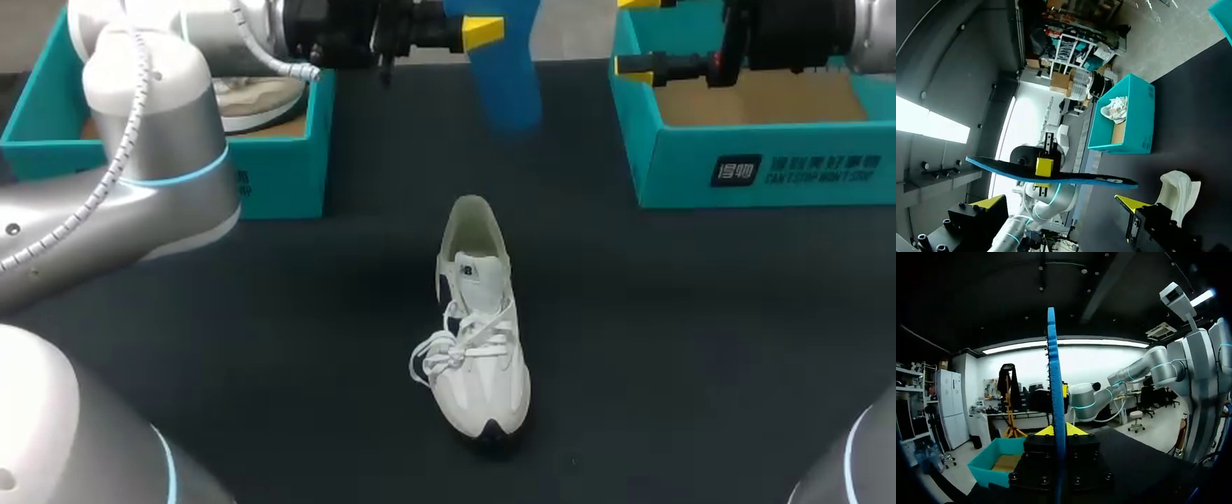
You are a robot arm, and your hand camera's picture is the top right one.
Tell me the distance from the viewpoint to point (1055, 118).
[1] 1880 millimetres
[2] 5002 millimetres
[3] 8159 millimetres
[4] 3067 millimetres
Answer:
[2]
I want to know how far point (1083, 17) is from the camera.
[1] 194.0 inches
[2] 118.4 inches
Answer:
[2]
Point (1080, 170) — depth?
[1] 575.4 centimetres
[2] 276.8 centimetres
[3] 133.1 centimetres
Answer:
[3]
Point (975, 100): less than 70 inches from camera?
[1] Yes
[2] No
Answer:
[2]
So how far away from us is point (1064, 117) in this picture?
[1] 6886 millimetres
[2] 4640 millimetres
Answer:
[2]
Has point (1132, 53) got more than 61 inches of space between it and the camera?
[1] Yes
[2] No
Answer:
[1]
